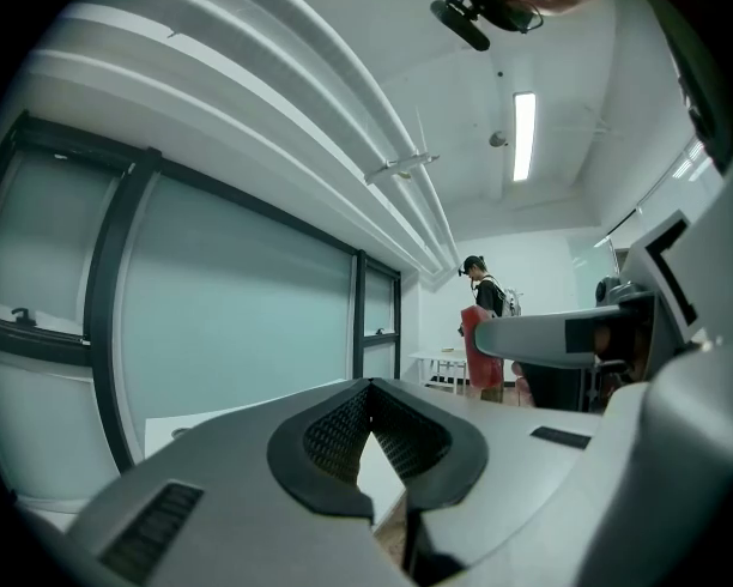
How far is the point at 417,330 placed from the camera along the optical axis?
223.1 centimetres

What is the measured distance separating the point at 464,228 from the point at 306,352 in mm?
3304

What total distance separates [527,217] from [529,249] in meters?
0.609

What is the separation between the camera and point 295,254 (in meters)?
1.205

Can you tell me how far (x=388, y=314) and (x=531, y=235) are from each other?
2769 mm

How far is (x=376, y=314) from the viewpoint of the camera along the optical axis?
2.062m

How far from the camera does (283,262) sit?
3.697ft

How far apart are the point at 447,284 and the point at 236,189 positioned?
313.0 cm

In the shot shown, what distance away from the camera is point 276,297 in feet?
3.514

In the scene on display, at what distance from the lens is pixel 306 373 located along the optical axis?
1.217 meters

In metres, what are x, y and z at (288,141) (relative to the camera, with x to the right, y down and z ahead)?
(-0.415, -0.796, 0.745)

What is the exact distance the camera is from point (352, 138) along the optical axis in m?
0.749

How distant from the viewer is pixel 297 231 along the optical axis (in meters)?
1.224

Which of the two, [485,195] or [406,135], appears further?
[485,195]

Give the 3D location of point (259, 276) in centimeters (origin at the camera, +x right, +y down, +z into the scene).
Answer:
(-63.3, -10.3, 98.3)

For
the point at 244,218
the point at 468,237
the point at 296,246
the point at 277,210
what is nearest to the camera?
the point at 244,218

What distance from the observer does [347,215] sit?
3.851 feet

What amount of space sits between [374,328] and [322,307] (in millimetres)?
797

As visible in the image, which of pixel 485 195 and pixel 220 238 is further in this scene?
pixel 485 195

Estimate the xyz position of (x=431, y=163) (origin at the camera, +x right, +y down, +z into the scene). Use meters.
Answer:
(0.940, -1.897, 2.214)

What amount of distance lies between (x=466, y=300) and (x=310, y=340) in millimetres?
2606

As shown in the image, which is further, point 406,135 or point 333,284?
point 333,284

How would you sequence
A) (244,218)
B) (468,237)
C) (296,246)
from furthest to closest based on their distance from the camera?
(468,237), (296,246), (244,218)
